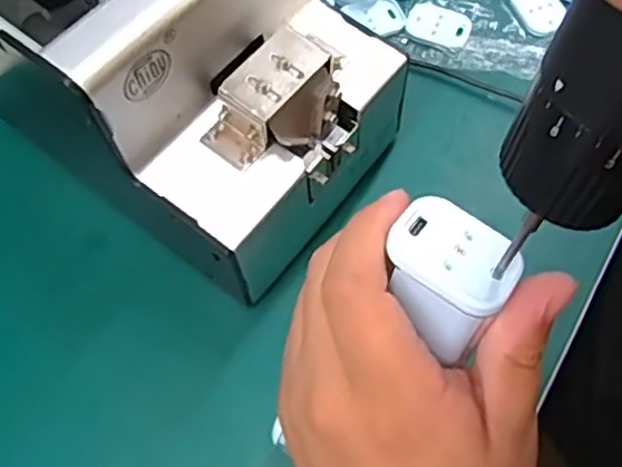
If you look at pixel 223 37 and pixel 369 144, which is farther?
pixel 369 144

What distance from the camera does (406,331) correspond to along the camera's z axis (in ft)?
0.665

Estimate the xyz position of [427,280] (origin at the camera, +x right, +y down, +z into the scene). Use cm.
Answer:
(3.4, 1.3, 20.2)

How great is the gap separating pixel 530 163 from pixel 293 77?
158mm

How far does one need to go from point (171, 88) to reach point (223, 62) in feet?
0.101

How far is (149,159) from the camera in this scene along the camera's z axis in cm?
30.0

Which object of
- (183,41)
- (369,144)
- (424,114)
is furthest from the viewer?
(424,114)

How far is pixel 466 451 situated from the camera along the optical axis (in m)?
0.205

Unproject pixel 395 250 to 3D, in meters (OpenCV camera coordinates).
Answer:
(0.025, 0.004, 0.206)

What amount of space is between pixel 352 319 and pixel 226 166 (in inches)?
4.78

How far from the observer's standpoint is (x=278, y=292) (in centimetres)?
34.8

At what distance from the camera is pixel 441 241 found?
208 millimetres

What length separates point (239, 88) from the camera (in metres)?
0.287

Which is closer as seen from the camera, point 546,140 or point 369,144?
point 546,140

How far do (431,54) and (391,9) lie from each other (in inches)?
1.67

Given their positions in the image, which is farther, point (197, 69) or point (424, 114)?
point (424, 114)

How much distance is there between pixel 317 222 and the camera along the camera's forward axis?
0.344 meters

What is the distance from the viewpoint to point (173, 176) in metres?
0.298

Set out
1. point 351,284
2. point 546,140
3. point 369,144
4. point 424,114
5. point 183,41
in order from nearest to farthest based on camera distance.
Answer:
point 546,140 → point 351,284 → point 183,41 → point 369,144 → point 424,114

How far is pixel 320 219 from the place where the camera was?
34.5cm

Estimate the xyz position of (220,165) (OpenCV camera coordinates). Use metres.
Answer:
(-0.037, -0.030, 0.301)

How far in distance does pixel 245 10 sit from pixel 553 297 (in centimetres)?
20.1
